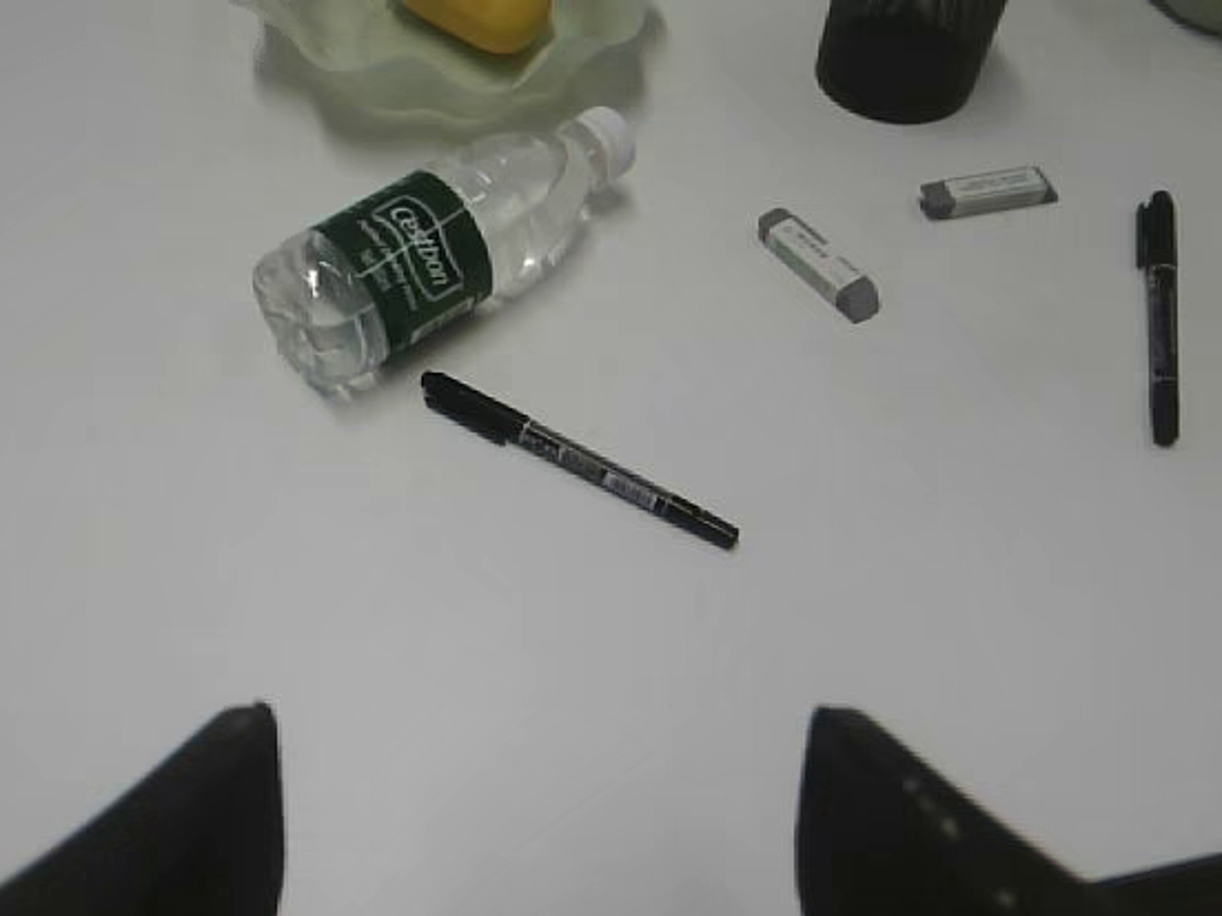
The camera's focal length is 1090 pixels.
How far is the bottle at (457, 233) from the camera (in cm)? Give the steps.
Actual size ≈ 17.7 cm
Edges: (277, 342), (628, 131)
Size in the image = √((628 - 277)² + (342 - 131)²) = 410 px
Depth = focal length × actual size / size in the image = 1090 × 17.7 / 410 = 47.1 cm
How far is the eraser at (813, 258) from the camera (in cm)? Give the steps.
Actual size ≈ 6.5 cm
Edges: (766, 216), (875, 313)
Size in the image = √((875 - 766)² + (313 - 216)²) = 146 px
Depth = focal length × actual size / size in the image = 1090 × 6.5 / 146 = 48.5 cm
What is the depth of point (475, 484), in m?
0.419
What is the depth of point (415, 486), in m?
0.419
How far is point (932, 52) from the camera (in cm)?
50.4
